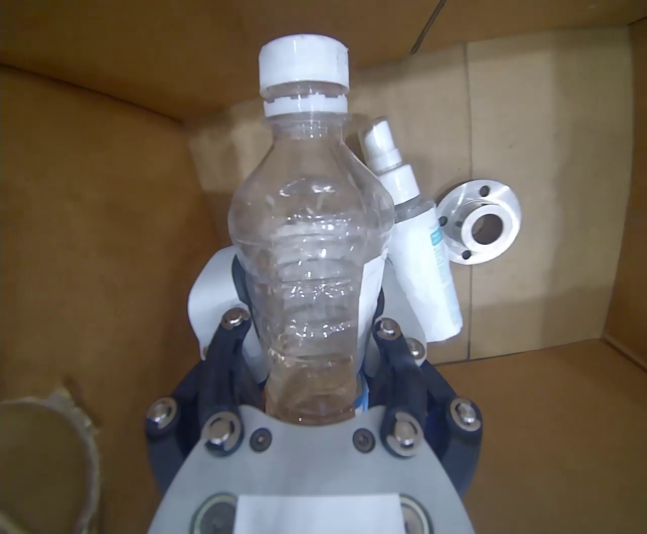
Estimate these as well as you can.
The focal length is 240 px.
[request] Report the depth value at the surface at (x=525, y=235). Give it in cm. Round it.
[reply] 16
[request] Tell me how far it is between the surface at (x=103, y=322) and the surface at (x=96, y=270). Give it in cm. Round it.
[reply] 2
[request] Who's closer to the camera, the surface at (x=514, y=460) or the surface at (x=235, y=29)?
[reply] surface at (x=235, y=29)
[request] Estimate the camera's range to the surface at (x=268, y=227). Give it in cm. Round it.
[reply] 8
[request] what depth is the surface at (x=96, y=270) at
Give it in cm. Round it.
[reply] 9
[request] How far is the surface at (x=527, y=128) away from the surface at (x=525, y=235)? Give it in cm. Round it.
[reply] 7
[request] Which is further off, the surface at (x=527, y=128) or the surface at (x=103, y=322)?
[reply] surface at (x=527, y=128)
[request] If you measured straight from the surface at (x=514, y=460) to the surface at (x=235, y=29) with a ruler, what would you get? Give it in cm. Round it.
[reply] 24
